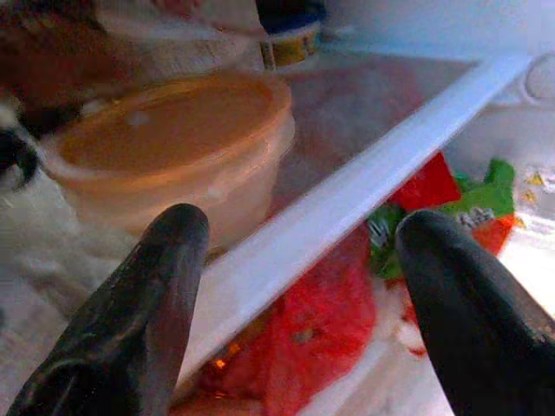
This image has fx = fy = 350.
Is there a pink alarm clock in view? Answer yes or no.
no
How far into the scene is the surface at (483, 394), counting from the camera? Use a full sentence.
The surface at (483, 394) lies at roughly 6.6 cm from the camera.
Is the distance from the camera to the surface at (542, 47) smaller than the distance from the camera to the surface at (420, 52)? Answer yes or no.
yes
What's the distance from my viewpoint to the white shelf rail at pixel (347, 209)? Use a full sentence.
The distance from the camera to the white shelf rail at pixel (347, 209) is 19.8 cm.
